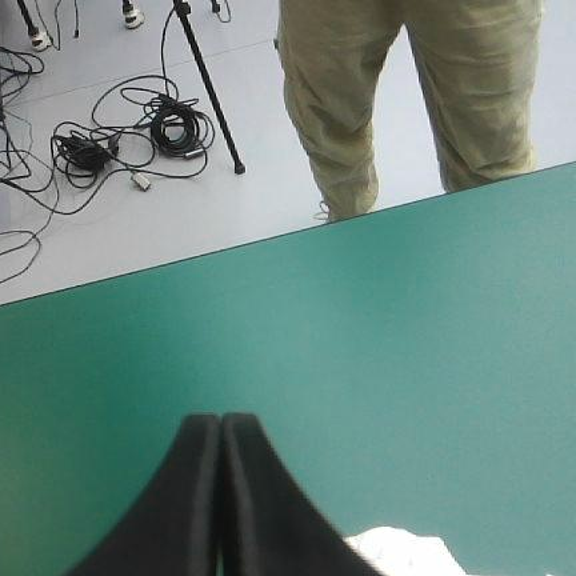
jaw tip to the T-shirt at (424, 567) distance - 36 cm
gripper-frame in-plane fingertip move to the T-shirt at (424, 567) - right by 13 cm / down by 25 cm
